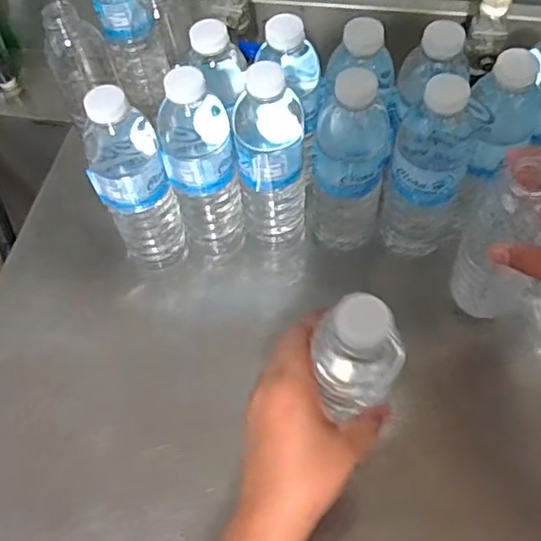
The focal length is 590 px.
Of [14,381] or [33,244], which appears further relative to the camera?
[33,244]

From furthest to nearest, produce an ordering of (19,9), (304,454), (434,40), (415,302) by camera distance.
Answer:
1. (19,9)
2. (415,302)
3. (434,40)
4. (304,454)

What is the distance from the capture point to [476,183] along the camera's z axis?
522mm

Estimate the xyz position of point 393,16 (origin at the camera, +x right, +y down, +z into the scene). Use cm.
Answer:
(13.5, -27.8, 63.1)

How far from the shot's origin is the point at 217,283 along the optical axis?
594 millimetres

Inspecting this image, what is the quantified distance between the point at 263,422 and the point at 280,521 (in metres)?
0.057

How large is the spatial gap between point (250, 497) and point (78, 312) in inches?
11.30

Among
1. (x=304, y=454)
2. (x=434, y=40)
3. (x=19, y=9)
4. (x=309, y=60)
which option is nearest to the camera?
(x=304, y=454)

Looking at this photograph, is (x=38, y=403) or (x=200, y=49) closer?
(x=200, y=49)

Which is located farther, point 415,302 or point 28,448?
point 415,302

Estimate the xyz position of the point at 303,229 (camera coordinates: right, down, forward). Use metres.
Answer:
(0.033, -0.043, 0.604)

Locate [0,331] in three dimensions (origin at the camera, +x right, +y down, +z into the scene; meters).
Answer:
(-0.257, 0.058, 0.561)

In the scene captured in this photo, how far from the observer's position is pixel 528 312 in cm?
54.9

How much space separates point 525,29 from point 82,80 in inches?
18.34

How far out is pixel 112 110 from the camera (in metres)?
0.441

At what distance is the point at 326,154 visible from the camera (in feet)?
1.612

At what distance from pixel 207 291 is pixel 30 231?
0.194m

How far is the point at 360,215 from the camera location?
23.25 inches

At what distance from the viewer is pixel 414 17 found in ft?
2.057

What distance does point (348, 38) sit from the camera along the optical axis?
46.5 centimetres

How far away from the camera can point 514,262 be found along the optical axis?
0.400 metres

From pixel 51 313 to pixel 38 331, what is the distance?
20 millimetres

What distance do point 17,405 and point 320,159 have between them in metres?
0.343
